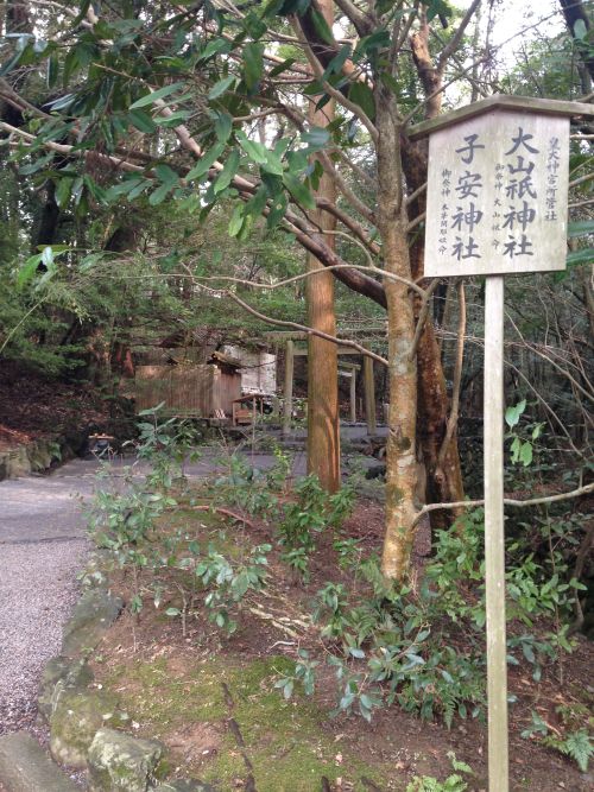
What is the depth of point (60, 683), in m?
3.023
